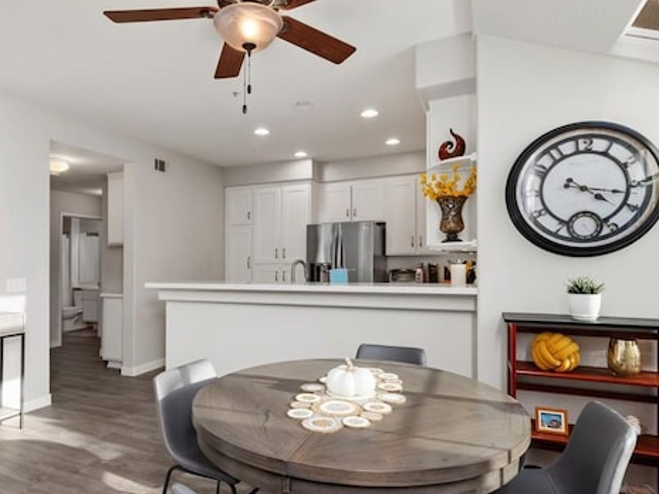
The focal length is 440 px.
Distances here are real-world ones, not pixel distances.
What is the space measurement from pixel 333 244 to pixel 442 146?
282 centimetres

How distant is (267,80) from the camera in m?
3.42

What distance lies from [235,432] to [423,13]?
2.40 metres

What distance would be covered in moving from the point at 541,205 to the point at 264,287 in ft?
6.15

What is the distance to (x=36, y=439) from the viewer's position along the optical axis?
2.92 meters

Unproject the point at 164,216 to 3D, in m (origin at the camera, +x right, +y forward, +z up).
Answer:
(-2.06, 5.30, 0.37)

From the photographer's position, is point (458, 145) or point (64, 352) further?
point (64, 352)

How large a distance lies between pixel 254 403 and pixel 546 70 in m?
2.32

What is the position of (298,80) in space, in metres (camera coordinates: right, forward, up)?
(-0.25, 3.43, 1.29)

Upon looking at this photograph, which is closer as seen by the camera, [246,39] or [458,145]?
[246,39]

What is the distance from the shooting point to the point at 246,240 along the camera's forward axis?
21.1ft

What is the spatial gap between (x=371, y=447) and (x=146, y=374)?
4426 millimetres

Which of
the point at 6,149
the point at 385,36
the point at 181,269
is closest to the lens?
the point at 385,36

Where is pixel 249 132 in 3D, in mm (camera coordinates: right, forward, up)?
(-898, 4818, 1255)

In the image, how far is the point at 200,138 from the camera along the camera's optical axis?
499 cm

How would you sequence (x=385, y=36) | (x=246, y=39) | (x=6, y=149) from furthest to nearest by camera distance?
1. (x=6, y=149)
2. (x=385, y=36)
3. (x=246, y=39)

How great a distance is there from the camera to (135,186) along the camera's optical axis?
4860 millimetres

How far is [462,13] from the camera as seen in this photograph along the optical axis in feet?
8.41

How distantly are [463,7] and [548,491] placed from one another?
2.37 metres

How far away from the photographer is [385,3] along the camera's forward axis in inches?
96.9

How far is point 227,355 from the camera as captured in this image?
3436 mm

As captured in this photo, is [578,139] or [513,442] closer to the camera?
[513,442]

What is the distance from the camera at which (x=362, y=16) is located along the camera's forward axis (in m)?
2.57
